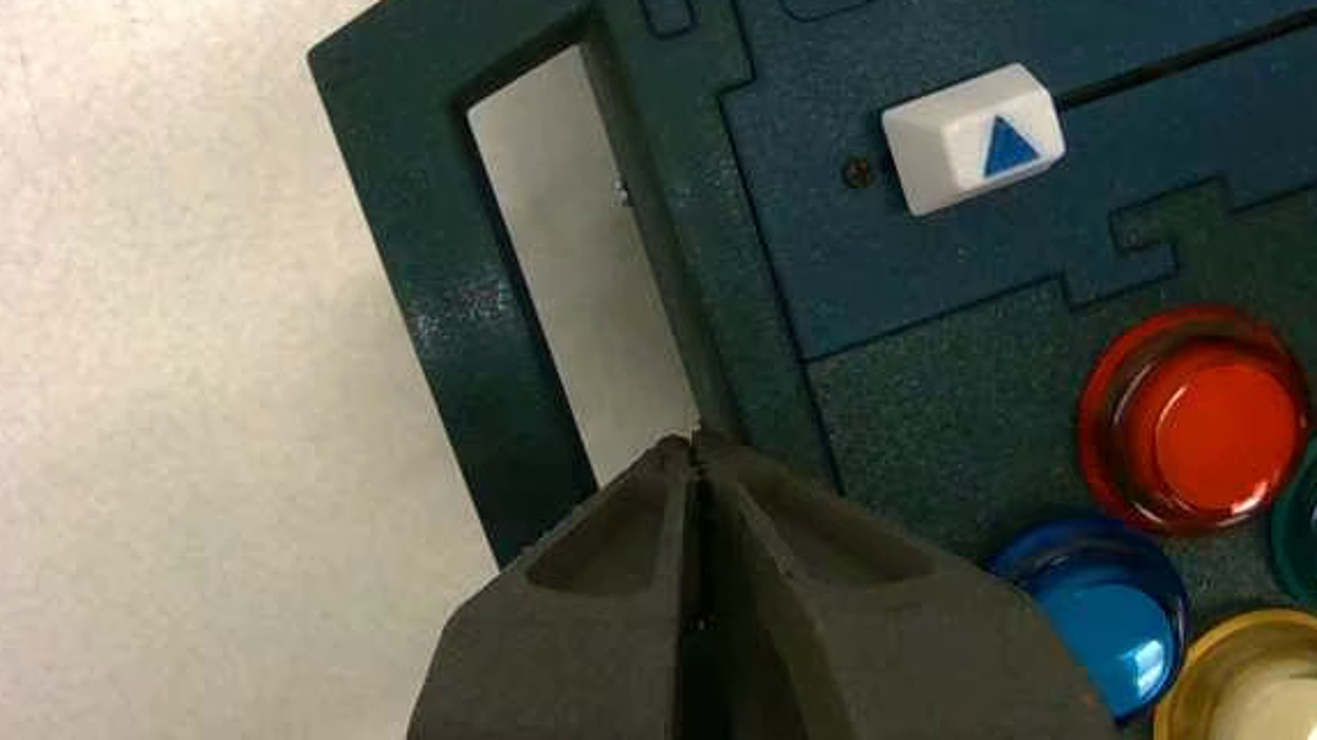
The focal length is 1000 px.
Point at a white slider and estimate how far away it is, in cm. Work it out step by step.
Location: (973, 139)
Edges: (894, 166), (1054, 109)
Span in pixels = sqrt((1054 - 894)^2 + (166 - 109)^2) = 170 px
Real span: about 2.0 cm
Distance from the camera = focal length * real span / span in pixels = 1000 * 2.0 / 170 = 11.8 cm
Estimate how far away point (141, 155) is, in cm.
20.7
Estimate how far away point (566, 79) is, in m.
0.21
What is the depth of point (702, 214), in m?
0.13
